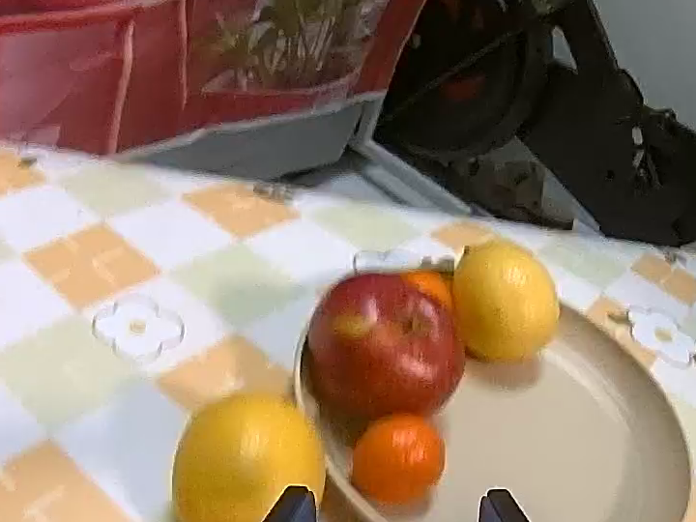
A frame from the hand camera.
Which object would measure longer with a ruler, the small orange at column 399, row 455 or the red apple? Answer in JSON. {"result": "red apple"}
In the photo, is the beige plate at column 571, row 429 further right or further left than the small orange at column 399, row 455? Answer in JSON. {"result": "right"}
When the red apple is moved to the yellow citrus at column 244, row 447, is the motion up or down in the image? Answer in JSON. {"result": "down"}
